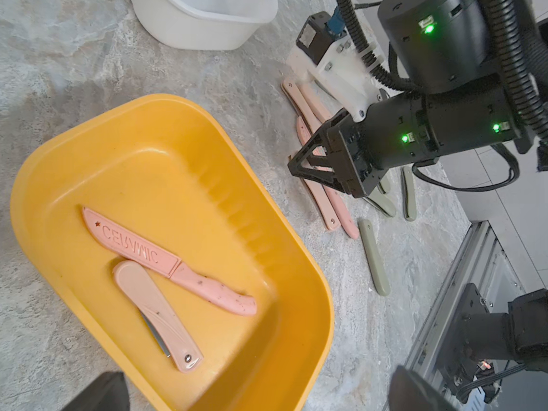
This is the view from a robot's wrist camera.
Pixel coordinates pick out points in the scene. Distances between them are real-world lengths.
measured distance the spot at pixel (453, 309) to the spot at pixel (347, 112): 0.40 m.
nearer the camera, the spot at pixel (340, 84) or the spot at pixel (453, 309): The spot at pixel (340, 84).
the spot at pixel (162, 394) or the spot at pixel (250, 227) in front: The spot at pixel (162, 394).
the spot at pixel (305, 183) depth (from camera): 0.41 m.
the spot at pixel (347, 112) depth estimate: 0.29 m.
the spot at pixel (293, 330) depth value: 0.31 m.
